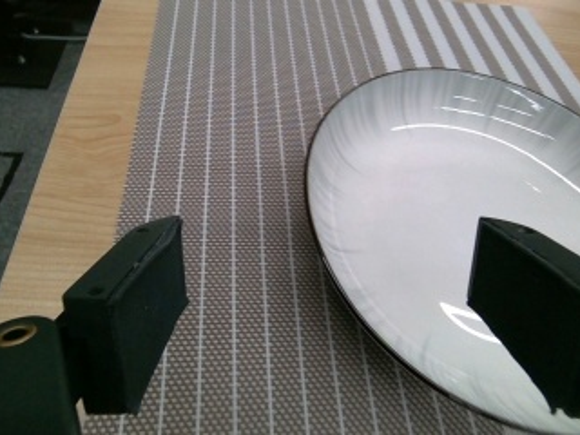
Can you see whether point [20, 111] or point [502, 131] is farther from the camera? Point [20, 111] sits farther back.
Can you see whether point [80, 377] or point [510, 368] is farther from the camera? Point [510, 368] sits farther back.
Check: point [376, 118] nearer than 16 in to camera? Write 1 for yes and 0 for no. 1
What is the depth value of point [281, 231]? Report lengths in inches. Maybe 7.2 in.
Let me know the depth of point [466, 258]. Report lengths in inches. About 7.4 in.
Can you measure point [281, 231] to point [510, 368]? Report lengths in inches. About 4.4 in.
